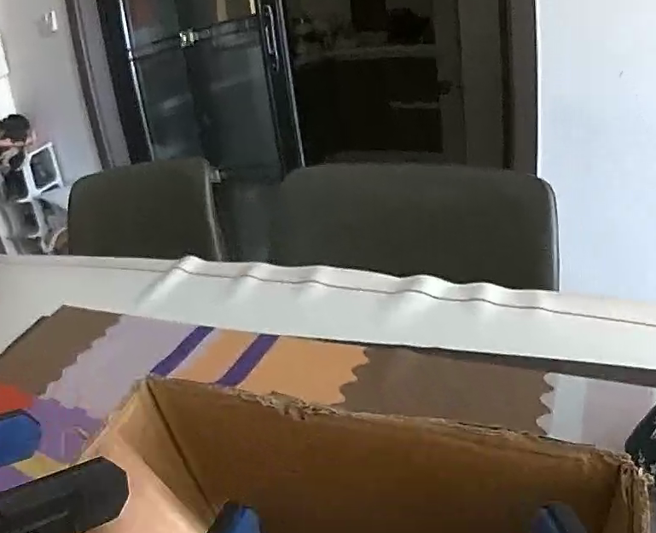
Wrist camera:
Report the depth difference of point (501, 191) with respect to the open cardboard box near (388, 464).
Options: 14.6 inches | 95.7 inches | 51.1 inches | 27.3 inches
14.6 inches

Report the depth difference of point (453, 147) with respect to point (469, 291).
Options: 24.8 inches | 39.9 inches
39.9 inches

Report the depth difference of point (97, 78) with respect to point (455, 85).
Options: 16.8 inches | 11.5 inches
11.5 inches

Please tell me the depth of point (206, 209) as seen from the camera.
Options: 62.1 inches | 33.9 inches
33.9 inches

